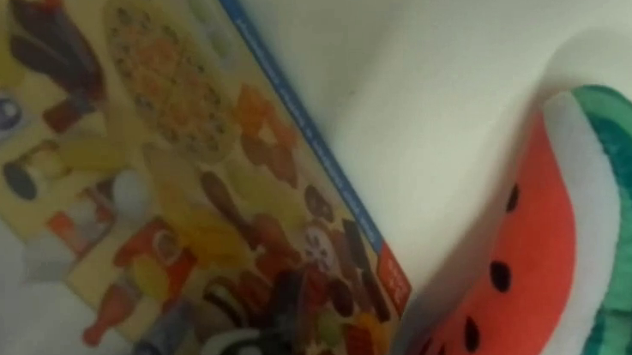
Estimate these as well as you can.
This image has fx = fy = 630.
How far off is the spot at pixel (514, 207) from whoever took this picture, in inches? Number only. 6.5
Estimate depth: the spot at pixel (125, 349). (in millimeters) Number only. 121
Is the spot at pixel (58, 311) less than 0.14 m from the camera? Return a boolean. True
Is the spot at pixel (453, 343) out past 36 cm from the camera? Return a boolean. False
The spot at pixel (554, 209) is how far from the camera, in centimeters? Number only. 15.1
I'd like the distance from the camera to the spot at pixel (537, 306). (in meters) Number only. 0.157
